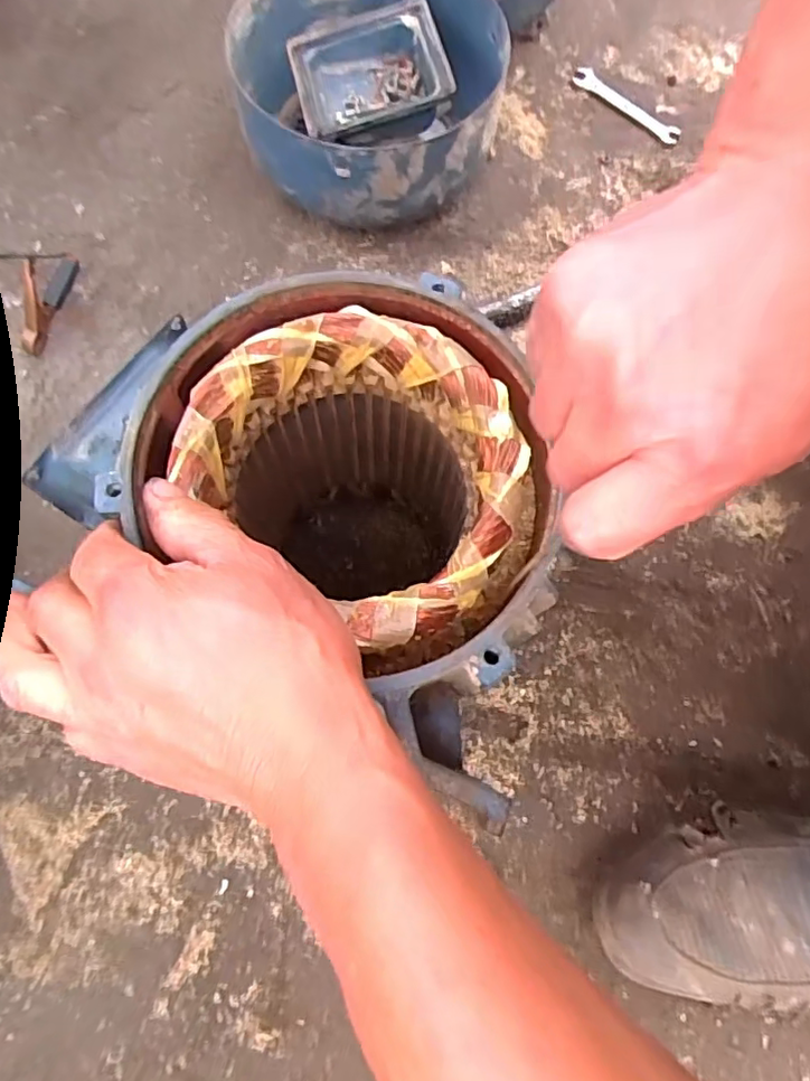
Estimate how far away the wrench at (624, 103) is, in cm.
61.2
